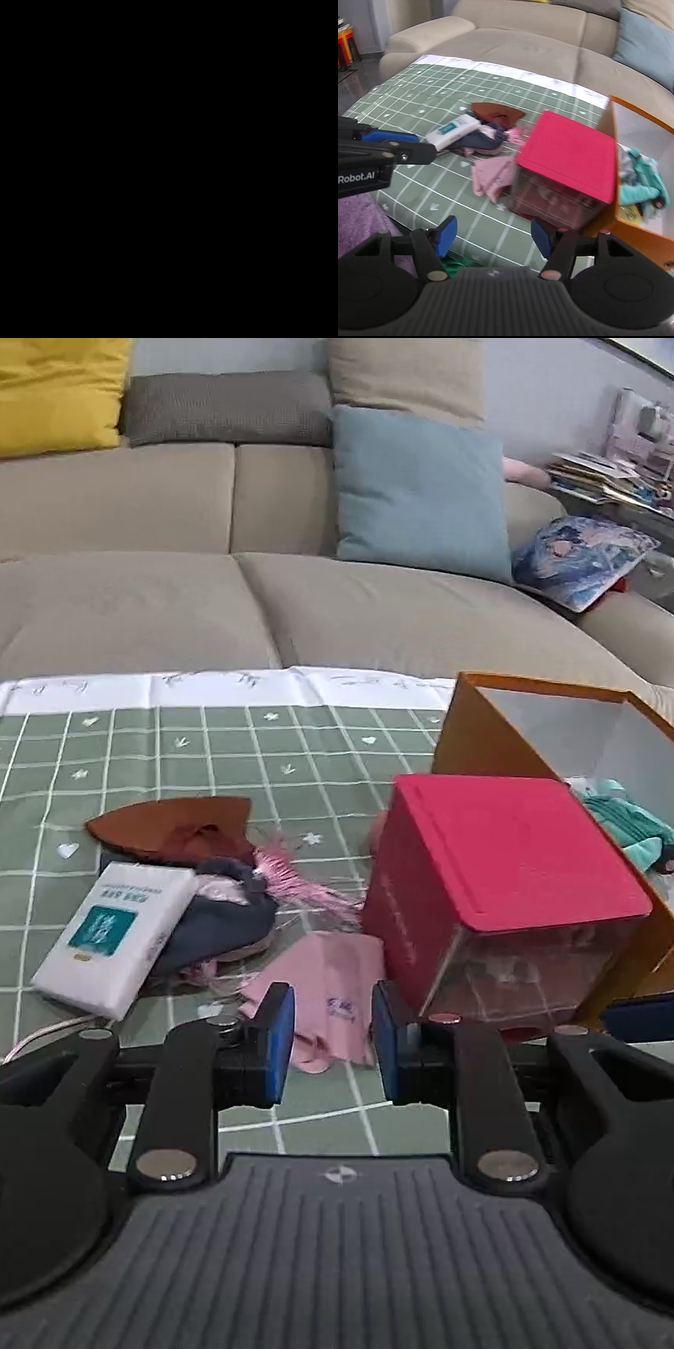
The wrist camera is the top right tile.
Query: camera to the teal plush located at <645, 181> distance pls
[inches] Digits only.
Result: 11.4
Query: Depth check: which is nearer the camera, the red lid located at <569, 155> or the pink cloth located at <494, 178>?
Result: red lid
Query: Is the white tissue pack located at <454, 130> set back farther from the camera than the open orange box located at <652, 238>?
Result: yes
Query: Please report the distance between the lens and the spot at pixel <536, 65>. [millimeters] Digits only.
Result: 647
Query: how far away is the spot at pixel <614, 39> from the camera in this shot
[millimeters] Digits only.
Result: 852
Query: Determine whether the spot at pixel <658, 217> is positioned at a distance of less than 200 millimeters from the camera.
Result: no
